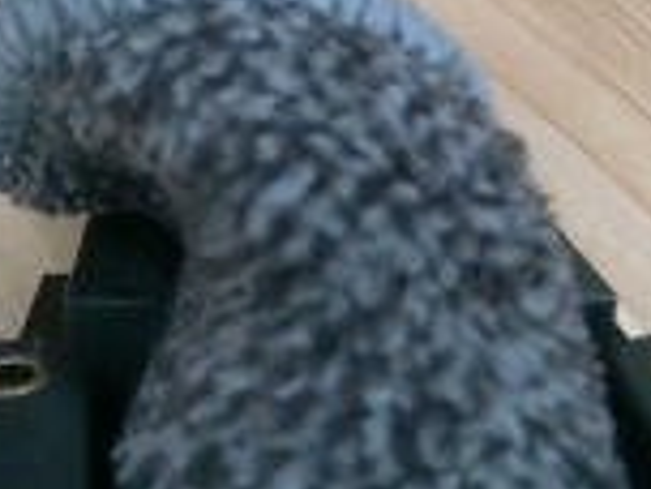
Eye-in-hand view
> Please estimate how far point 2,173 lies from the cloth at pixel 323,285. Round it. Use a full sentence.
Taking depth into account, point 2,173 and the cloth at pixel 323,285 are 4 centimeters apart.
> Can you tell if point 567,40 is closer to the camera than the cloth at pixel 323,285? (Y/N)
N
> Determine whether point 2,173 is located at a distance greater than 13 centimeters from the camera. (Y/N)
N
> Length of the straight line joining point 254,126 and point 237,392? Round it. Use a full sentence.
Between point 254,126 and point 237,392, the distance is 2 centimeters.
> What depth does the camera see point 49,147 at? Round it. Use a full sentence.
The photo places point 49,147 at a depth of 8 centimeters.
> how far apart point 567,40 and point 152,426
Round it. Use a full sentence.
The straight-line distance between point 567,40 and point 152,426 is 10 centimeters.
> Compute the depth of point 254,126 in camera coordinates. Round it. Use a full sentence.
Relative to the camera, point 254,126 sits at a depth of 7 centimeters.
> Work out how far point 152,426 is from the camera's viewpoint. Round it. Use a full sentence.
Measured from the camera, point 152,426 is 7 centimeters away.
